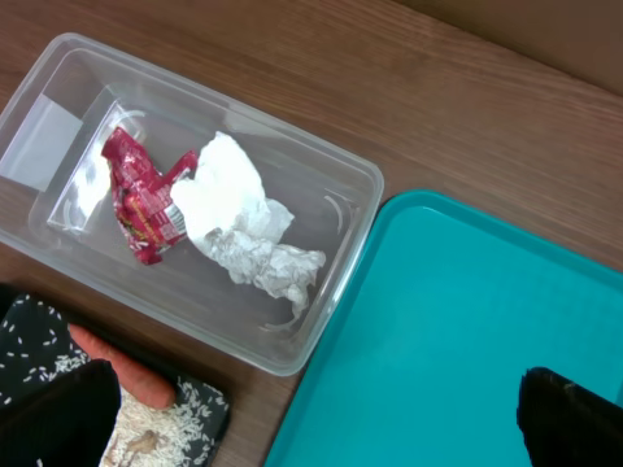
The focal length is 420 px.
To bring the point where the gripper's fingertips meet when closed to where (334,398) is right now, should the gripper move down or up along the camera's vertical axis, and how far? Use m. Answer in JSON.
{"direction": "down", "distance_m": 0.129}

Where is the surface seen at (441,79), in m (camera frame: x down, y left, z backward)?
(-0.170, -0.145, -0.462)

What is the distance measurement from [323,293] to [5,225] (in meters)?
0.305

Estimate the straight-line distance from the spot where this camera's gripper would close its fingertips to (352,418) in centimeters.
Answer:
35.0

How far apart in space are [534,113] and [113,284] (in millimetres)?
483

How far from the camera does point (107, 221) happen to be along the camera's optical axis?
44.8cm

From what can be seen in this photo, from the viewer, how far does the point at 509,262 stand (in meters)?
0.427

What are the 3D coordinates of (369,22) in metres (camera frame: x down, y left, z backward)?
(-0.239, -0.066, -0.475)

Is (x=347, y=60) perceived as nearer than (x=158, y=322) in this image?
No

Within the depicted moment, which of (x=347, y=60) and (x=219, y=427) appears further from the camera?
(x=347, y=60)

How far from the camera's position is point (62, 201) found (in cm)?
45.0

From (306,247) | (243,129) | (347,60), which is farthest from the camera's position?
(347,60)

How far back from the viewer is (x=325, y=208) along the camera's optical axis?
0.438 m

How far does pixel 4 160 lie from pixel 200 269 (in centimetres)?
19.5

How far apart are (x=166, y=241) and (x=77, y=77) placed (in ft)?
0.580

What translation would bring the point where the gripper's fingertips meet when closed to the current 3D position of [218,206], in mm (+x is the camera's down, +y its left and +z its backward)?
(-59, 89, -308)

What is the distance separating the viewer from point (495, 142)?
450 millimetres

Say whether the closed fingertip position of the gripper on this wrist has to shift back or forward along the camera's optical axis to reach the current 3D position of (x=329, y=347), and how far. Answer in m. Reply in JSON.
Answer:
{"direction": "forward", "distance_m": 0.325}

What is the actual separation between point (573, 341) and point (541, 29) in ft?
1.045

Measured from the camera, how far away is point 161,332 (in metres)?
0.433

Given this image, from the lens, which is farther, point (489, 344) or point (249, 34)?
point (249, 34)

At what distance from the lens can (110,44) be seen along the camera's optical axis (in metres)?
0.482

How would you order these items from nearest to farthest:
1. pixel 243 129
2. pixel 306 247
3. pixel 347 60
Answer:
pixel 243 129 < pixel 306 247 < pixel 347 60

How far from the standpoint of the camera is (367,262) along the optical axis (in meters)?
0.428

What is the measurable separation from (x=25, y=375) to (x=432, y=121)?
50.0cm

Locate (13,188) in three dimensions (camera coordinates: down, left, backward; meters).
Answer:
(-0.041, 0.274, -0.392)

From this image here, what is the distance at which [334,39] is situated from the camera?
1.555 ft
